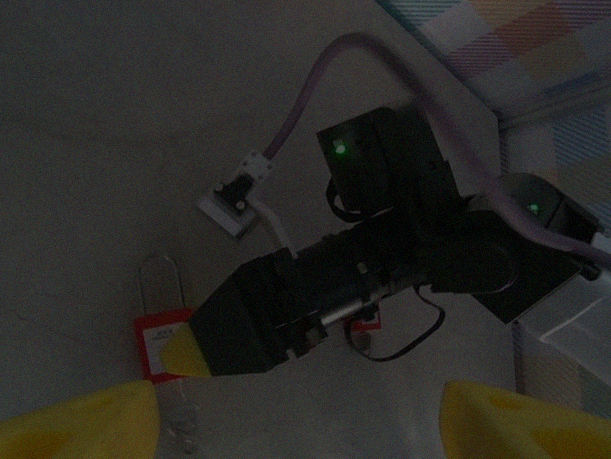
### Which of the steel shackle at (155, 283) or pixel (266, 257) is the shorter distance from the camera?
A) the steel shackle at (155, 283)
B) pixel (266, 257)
B) pixel (266, 257)

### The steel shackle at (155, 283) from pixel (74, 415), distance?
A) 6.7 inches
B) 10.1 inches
B) 10.1 inches

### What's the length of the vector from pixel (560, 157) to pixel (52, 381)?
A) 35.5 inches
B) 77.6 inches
A) 35.5 inches

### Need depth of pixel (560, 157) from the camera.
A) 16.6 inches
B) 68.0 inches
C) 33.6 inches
C) 33.6 inches

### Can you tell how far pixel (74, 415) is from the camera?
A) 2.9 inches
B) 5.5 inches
A) 2.9 inches

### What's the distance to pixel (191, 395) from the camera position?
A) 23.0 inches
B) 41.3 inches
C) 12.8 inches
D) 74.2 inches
C) 12.8 inches

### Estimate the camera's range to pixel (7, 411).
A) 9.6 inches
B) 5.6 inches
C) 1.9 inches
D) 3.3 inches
A) 9.6 inches

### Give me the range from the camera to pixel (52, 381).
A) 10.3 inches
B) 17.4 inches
A) 10.3 inches

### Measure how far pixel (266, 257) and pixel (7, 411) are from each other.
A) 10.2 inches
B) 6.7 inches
B) 6.7 inches

